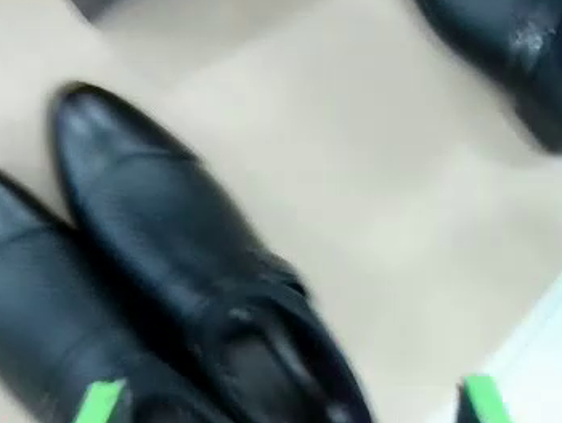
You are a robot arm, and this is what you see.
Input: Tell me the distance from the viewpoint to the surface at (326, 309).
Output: about 38.9 centimetres
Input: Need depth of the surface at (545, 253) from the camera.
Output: about 46.2 centimetres
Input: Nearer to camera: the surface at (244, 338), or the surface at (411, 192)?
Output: the surface at (244, 338)
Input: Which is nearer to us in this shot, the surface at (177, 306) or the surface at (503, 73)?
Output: the surface at (177, 306)
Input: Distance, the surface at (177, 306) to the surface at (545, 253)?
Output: about 33.4 centimetres
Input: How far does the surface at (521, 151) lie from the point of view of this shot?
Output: about 46.6 centimetres
